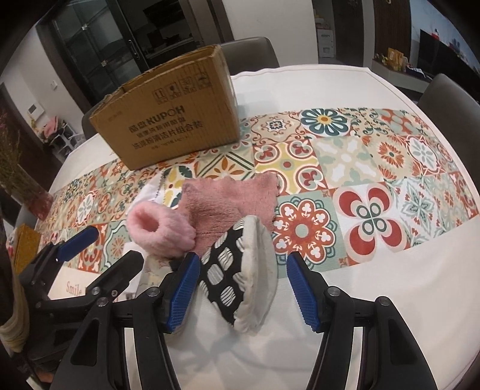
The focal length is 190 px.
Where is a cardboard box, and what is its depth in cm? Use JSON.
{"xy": [179, 109], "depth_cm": 22.7}
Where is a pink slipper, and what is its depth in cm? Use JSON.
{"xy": [145, 221], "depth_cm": 19.6}
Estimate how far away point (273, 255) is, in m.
0.184
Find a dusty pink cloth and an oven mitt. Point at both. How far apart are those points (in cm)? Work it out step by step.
Dusty pink cloth: pixel (212, 205), depth ≈ 19.8 cm
Oven mitt: pixel (239, 267), depth ≈ 13.8 cm
Difference in the image plane ≈ 5.7 cm
Depth difference = 19.8 - 13.8 = 6.0 cm
Straight-line distance = √(difference in the image plane² + depth difference²) = √(5.7² + 6.0²) = 8.3 cm
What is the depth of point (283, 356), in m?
0.135
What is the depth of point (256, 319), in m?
0.139
